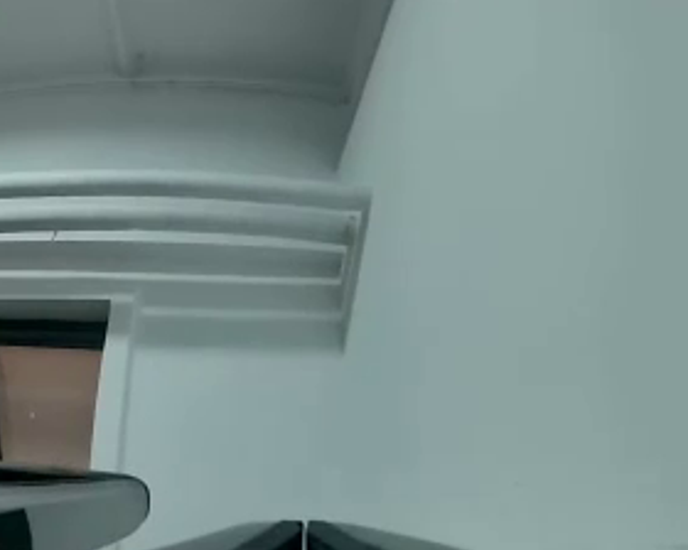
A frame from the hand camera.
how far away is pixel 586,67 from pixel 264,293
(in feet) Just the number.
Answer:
4.5
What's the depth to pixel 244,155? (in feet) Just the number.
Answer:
5.8
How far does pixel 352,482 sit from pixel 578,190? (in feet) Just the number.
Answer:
3.8
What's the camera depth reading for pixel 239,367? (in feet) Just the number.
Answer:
4.6
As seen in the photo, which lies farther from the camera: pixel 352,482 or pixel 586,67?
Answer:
pixel 352,482
